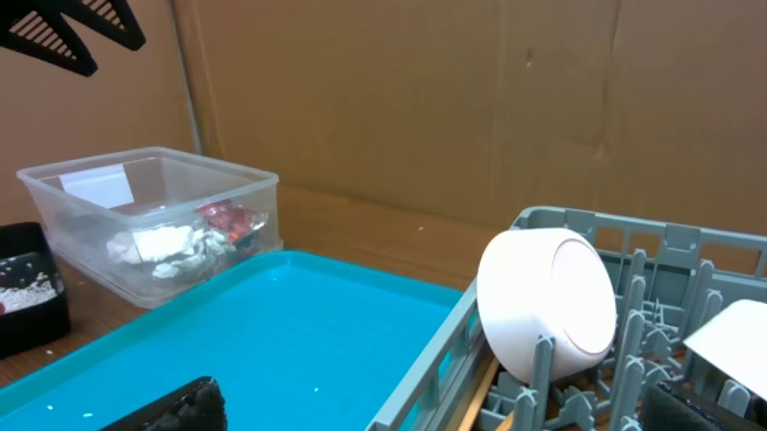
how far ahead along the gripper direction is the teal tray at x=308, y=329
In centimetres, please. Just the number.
28.6

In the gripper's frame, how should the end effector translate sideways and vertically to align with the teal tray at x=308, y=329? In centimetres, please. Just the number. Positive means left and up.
[12.4, -18.8]

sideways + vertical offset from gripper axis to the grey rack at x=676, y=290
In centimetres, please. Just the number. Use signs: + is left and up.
[-24.0, -15.7]

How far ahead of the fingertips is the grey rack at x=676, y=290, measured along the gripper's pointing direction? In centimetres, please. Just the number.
31.0

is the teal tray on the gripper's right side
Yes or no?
No

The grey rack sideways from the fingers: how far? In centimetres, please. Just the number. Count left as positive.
-24.0

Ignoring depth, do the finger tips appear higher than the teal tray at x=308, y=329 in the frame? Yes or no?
No

